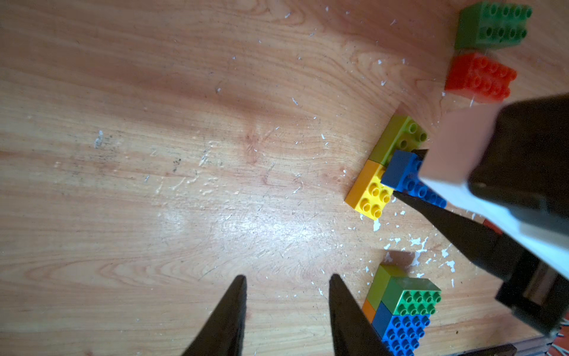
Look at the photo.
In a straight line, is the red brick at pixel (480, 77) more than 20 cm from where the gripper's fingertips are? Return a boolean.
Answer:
True
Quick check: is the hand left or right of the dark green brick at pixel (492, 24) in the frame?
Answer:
Left
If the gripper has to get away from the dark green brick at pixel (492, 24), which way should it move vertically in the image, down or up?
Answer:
Down
